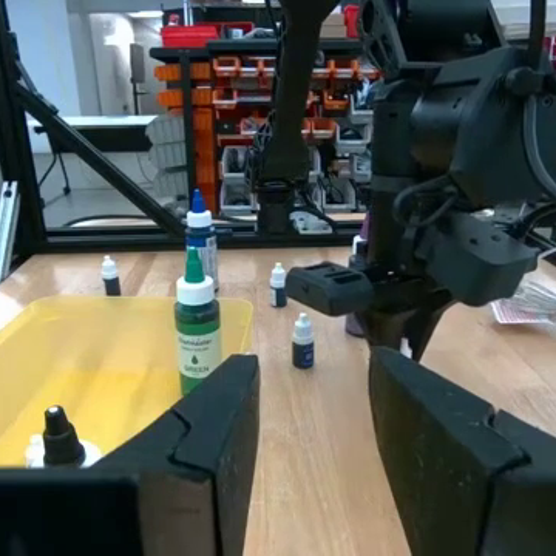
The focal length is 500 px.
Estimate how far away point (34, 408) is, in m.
0.38
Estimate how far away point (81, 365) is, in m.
0.43
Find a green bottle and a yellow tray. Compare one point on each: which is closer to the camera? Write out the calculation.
Green bottle: at (196, 308), depth ≈ 36.2 cm
Yellow tray: at (81, 355), depth ≈ 43.5 cm
Compare the depths: 36.2 < 43.5
Closer: green bottle
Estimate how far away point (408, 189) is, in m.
0.32
